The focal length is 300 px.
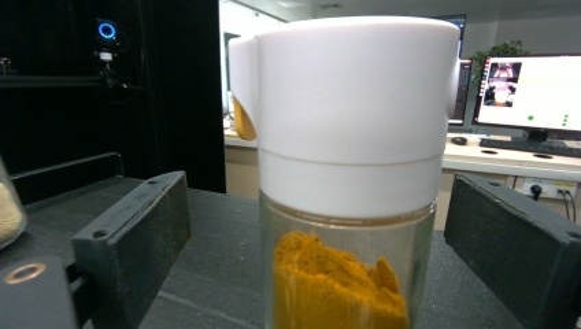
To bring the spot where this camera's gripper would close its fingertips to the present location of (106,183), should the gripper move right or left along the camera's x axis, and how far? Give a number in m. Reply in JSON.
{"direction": "left", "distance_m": 0.223}

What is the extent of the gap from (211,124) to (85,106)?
516 millimetres

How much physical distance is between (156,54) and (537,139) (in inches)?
76.12

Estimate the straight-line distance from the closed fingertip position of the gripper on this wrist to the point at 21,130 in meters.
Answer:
1.25

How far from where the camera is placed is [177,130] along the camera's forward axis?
139.7 centimetres

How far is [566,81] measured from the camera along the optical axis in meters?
1.44

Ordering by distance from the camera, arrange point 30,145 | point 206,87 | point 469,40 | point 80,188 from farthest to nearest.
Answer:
1. point 469,40
2. point 206,87
3. point 30,145
4. point 80,188

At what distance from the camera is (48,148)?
1057 millimetres

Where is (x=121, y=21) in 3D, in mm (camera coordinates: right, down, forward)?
(-649, -555, 1136)

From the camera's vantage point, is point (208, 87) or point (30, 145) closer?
point (30, 145)

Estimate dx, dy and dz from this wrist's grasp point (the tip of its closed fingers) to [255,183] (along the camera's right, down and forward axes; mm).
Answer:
(-190, 85, 1465)

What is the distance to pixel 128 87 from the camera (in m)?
1.18

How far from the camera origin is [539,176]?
1.18 meters

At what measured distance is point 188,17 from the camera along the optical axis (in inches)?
51.72

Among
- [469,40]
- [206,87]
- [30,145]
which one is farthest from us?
[469,40]

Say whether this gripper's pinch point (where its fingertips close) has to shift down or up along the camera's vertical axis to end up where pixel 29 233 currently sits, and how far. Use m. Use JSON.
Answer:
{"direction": "down", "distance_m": 0.046}

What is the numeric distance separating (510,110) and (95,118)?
6.663 ft

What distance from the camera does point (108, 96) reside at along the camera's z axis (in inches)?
47.12

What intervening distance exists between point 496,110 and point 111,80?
189.3 cm

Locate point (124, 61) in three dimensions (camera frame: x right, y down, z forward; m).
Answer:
(-0.659, -0.415, 1.175)

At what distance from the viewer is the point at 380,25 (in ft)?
0.23

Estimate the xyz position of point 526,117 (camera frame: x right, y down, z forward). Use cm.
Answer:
(125.3, -25.5, 155.9)

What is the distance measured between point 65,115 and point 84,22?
0.36 meters

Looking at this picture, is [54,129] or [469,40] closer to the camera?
[54,129]

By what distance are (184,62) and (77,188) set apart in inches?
45.82

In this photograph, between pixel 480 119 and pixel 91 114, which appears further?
pixel 480 119

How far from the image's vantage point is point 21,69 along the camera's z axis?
1010 millimetres
